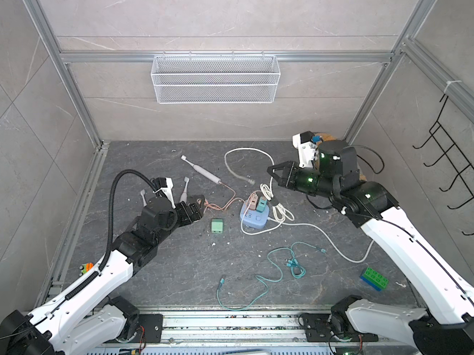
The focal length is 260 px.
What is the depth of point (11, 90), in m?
0.734
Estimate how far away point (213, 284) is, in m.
0.832
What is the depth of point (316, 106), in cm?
112.3
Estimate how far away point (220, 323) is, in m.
0.777
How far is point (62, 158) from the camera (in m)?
0.988
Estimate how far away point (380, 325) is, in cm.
55.2
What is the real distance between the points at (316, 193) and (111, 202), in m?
0.455
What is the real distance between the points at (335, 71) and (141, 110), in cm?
79.9
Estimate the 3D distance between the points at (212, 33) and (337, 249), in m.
0.855
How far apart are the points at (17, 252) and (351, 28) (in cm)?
125.8
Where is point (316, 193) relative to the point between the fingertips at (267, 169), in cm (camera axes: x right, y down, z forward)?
8.2, 5.1, -12.5
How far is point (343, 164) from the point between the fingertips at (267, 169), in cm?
23.0
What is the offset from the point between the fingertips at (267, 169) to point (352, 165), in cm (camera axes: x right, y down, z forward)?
12.3, -1.2, -19.5
